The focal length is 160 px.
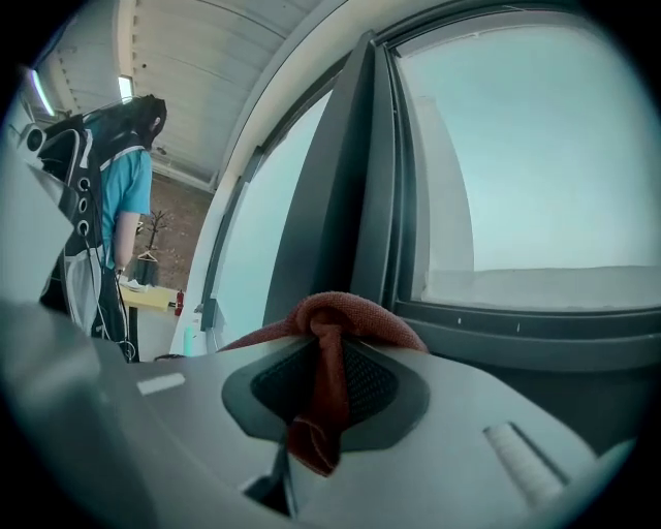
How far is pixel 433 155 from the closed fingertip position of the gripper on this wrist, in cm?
21.1

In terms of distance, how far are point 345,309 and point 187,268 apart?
3594 mm

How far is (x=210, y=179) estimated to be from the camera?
8.333ft

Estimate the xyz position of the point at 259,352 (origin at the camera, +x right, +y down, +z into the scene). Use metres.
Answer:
(-0.035, 0.046, 0.068)

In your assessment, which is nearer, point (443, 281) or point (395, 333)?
point (395, 333)

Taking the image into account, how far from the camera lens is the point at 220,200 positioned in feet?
7.11

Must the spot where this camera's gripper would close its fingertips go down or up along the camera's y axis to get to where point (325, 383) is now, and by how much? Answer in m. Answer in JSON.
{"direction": "down", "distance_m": 0.034}

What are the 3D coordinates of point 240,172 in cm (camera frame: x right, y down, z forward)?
(-122.7, -121.7, 180.4)

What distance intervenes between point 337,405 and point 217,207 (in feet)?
9.60

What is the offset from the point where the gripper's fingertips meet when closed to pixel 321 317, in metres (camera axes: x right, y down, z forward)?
(0.002, -0.016, -0.008)

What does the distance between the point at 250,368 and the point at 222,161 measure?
3.14 m

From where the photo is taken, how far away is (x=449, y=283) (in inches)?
4.31

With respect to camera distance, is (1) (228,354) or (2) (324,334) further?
(2) (324,334)

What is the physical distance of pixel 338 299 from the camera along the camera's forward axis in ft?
0.31

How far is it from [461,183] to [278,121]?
1.87m

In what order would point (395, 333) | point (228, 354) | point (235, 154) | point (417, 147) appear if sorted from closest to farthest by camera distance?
1. point (228, 354)
2. point (395, 333)
3. point (417, 147)
4. point (235, 154)

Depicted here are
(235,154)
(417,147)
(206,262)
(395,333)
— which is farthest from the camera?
(206,262)

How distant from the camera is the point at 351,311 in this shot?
0.09 meters

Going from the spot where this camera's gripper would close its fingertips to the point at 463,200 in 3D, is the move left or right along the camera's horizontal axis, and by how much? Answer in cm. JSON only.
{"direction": "right", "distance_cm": 12.8}

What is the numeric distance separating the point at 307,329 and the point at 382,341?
49mm

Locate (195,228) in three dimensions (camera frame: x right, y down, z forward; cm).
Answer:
(-262.4, -62.4, 248.1)

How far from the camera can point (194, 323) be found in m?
1.37

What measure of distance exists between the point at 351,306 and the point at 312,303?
0.081 ft

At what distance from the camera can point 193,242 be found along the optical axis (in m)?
2.47

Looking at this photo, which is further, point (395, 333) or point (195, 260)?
point (195, 260)

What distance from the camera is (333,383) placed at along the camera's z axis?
0.305 feet

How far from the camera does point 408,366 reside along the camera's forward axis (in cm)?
6.0
